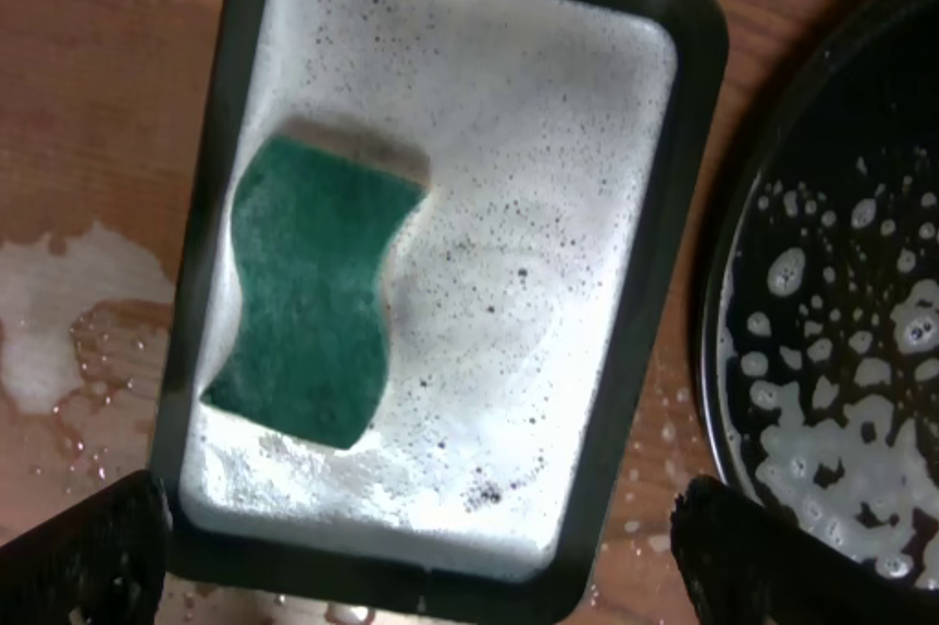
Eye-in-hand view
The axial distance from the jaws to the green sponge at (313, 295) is 5.6in.
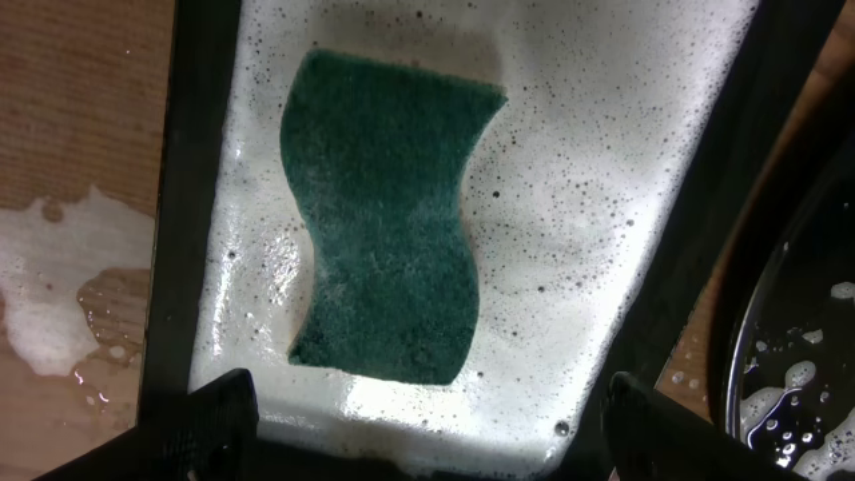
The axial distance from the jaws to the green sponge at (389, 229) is 3.3in.
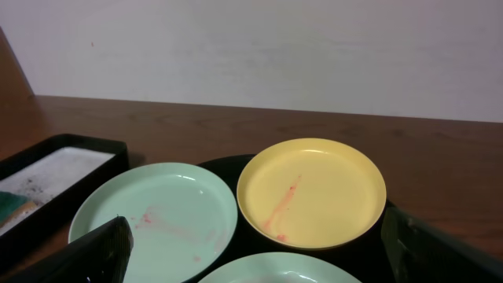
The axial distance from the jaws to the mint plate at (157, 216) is 7.0in.
